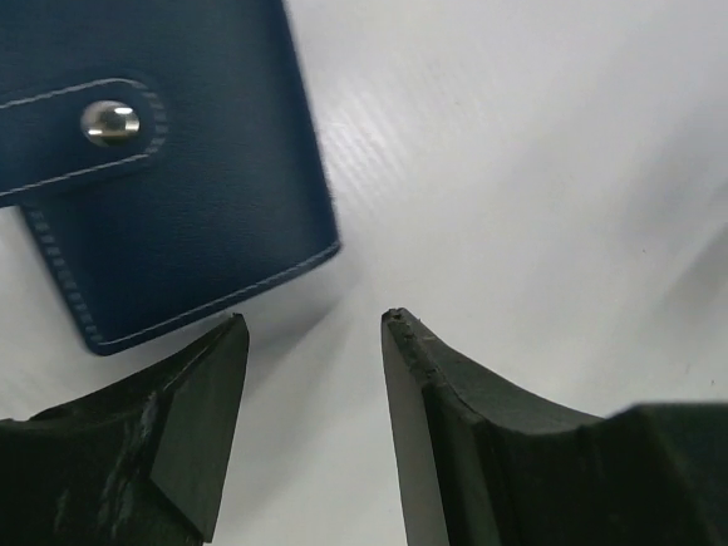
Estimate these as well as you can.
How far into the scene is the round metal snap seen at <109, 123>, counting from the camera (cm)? About 10.3 cm
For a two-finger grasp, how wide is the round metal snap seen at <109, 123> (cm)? About 1.1 cm
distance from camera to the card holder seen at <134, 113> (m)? About 0.104 m
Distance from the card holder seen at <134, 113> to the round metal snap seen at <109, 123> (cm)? About 0.6 cm
